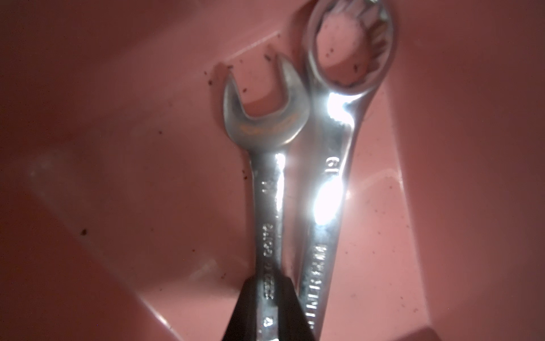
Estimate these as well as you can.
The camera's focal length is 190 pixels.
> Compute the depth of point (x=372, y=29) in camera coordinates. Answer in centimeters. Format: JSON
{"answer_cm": 6.0}
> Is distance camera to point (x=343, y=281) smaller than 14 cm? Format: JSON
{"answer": true}
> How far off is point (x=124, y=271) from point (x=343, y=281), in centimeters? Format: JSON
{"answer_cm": 10.1}
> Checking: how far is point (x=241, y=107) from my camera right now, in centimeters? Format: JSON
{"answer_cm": 6.4}
